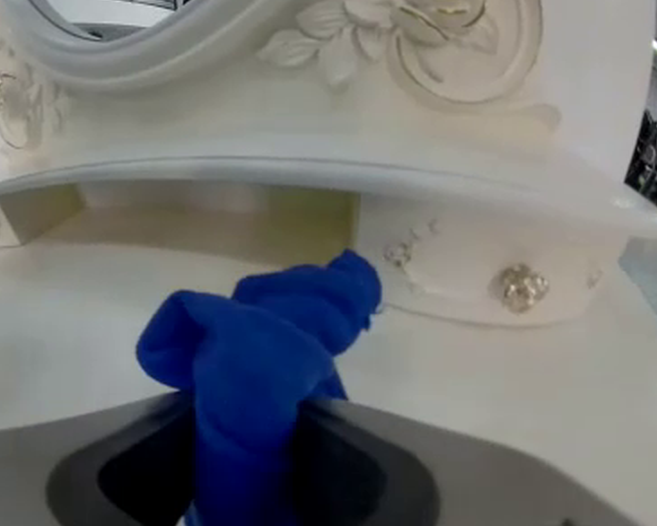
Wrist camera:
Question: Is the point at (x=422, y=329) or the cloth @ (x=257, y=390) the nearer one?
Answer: the cloth @ (x=257, y=390)

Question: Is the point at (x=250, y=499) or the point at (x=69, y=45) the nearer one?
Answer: the point at (x=250, y=499)

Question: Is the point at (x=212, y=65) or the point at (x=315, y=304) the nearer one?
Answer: the point at (x=315, y=304)

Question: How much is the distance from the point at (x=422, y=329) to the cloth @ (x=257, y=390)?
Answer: 0.113 m

